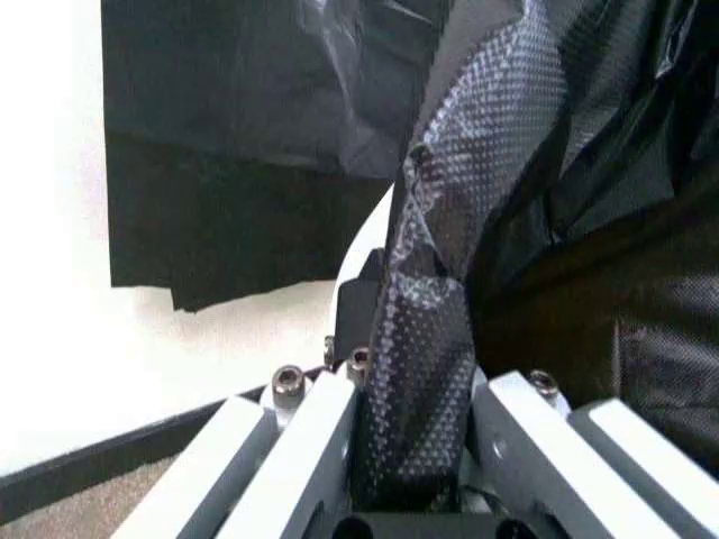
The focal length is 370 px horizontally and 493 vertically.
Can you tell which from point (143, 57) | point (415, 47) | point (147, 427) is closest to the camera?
point (143, 57)

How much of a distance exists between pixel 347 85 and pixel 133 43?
186 millimetres

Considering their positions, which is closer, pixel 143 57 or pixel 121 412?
pixel 143 57

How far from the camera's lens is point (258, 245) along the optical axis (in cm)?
38.4

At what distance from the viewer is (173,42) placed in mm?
276

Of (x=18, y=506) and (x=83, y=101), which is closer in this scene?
(x=83, y=101)

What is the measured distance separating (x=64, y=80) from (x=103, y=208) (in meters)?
0.090

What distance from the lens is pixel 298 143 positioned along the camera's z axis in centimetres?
36.0

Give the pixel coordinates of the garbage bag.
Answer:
(421, 338)

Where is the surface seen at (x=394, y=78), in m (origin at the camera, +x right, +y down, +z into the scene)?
(0.041, -0.158, 0.392)

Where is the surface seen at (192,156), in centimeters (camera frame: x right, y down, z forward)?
(-14.3, -7.6, 31.5)

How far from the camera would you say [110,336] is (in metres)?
0.403

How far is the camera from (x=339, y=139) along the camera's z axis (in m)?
0.383

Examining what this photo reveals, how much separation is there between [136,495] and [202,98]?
39.7 cm

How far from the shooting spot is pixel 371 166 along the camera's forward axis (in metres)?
0.416

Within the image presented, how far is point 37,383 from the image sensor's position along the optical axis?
38.5 cm

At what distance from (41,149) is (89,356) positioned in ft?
0.574

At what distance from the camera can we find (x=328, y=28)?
33.4cm
